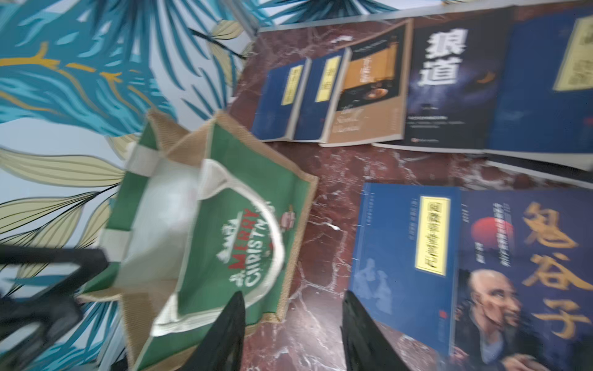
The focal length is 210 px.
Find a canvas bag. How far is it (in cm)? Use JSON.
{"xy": [202, 233], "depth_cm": 21.3}
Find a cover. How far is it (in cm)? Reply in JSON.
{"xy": [402, 280], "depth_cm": 28.8}
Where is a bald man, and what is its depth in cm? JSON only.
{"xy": [493, 345], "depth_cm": 23.4}
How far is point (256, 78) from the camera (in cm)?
57.0
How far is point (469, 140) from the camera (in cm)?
27.9
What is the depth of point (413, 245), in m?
0.29
